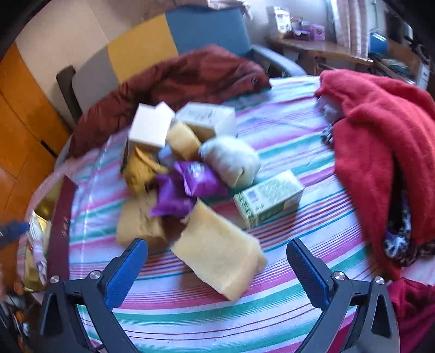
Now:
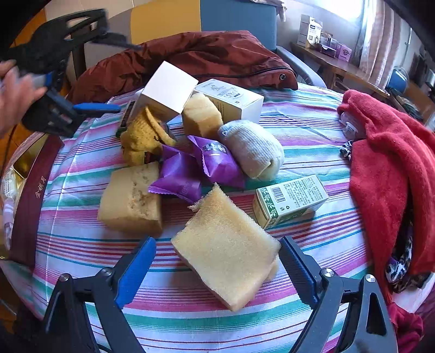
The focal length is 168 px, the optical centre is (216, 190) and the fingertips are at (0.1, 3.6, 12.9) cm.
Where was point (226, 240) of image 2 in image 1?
[213, 242]
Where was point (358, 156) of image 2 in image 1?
[339, 137]
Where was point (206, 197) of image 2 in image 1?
[193, 210]
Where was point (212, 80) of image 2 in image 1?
[189, 104]
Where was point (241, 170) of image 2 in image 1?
[222, 182]
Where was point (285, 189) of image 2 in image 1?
[259, 191]
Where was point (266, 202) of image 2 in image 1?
[242, 205]
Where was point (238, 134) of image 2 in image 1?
[212, 152]
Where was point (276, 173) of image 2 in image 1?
[253, 177]
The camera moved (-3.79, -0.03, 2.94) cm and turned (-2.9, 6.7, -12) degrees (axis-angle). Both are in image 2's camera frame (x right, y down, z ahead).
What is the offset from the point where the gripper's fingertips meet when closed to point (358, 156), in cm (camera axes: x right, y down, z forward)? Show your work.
Match in image 1: (339, 137)
Lens distortion: too large to triangulate
Depth ≈ 18.1 cm
Right of the camera ≈ 21.5 cm
Down from the camera ≈ -5.1 cm
From the fingertips = (right, down, depth) − fingertips = (21.5, -5.1, 18.1) − (0.1, 3.6, 12.9) = (21.4, -8.7, 5.2) cm
If I closed now, would that point be between the fingertips? no
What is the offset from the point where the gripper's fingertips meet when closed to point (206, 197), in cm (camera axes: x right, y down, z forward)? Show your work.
Match in image 1: (193, 210)
Lens distortion: small
With the camera's turn undone = (193, 210) rotated by (2.9, -6.7, 12) degrees = (170, 194)
Disparity in x = 170 − 206 = -36 px
Pixels from centre = 170 − 216 = -46 px
Depth = (focal length × move right − pixels from centre × move ahead) / disparity = (168 × (-3.79) − (-46) × 2.94) / (-36) = (-636.72 − (-135.24)) / (-36) = -501.48 / (-36) = 13.9 cm
Right of the camera = (x − centre x) × depth / focal length = (206 − 216) × 13.9 / 168 = -0.8 cm
Down from the camera = (y − centre y) × depth / focal length = (197 − 190) × 13.9 / 168 = 0.6 cm
From the fingertips = (right, down, depth) − fingertips = (-0.8, 0.6, 13.9) − (0.1, 3.6, 12.9) = (-0.9, -3.0, 1.0) cm
If I closed now, would that point be between the fingertips? no
